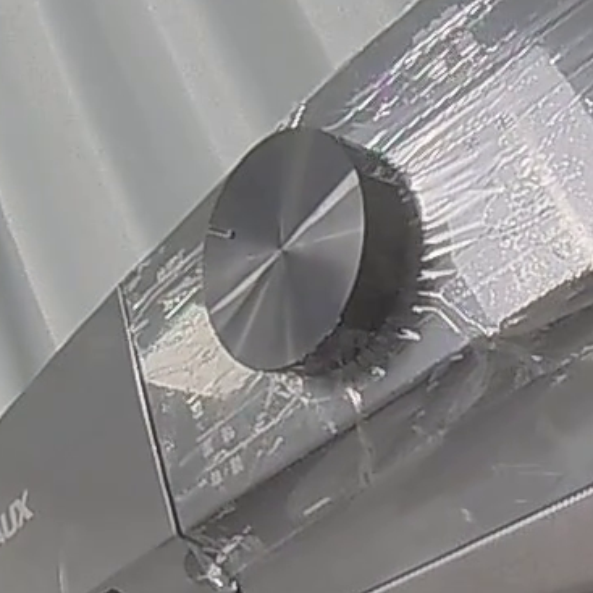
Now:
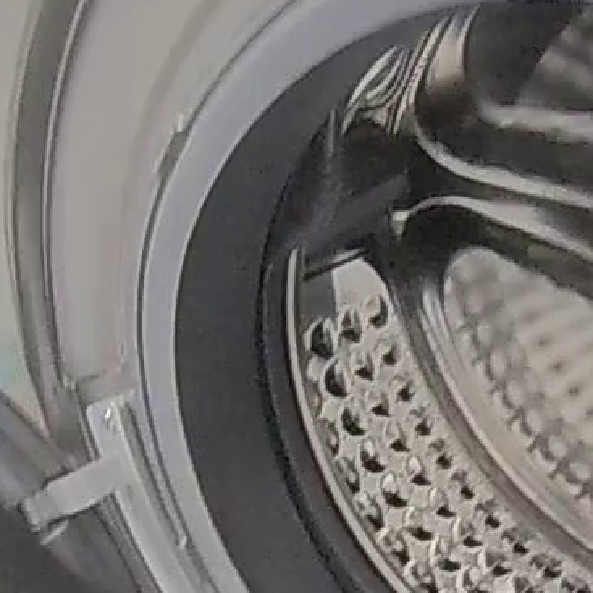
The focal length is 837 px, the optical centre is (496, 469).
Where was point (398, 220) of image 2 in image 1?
out of view
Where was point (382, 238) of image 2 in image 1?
out of view
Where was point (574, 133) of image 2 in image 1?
out of view
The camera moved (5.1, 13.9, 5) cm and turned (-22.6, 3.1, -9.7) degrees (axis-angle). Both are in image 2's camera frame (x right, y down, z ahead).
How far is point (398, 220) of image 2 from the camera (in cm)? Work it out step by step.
In image 1: out of view, so can't triangulate
Estimated depth ≈ 57.0 cm
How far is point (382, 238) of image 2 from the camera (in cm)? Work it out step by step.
In image 1: out of view, so can't triangulate
Estimated depth ≈ 57.4 cm
